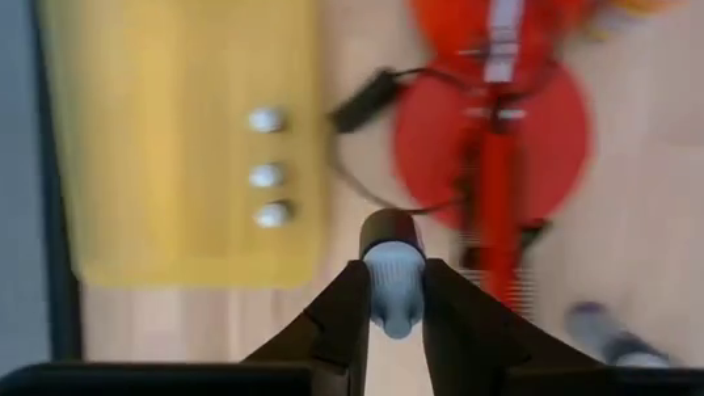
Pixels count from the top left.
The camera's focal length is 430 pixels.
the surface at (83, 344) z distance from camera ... 0.41 meters
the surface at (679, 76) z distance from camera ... 0.31 meters
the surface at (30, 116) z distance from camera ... 0.39 meters
